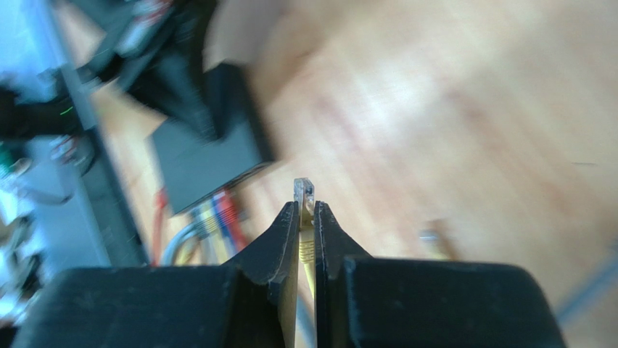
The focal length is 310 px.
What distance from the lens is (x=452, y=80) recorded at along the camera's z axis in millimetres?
188

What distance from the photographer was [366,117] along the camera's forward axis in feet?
0.737

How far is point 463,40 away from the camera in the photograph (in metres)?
0.182

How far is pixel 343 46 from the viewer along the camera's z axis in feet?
0.751

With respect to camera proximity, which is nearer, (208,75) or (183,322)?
(183,322)

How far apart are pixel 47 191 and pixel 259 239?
2.829 feet

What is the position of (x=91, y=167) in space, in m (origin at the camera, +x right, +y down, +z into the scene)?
(-0.378, -0.007, 0.546)

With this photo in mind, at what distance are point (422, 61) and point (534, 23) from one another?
0.058 metres

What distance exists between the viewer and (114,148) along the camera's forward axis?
1.593ft

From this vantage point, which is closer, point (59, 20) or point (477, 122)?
point (477, 122)

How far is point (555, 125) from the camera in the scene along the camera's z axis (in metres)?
0.161

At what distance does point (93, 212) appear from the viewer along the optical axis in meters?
0.564

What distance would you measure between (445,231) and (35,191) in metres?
0.968

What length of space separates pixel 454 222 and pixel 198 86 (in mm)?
211

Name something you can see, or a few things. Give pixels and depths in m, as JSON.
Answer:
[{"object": "switch", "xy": [207, 156], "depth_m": 0.301}]

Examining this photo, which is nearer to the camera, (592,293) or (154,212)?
(592,293)

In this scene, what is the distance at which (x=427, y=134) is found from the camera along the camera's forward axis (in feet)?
0.659

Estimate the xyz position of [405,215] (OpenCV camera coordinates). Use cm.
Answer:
(6.9, 3.0, 21.7)
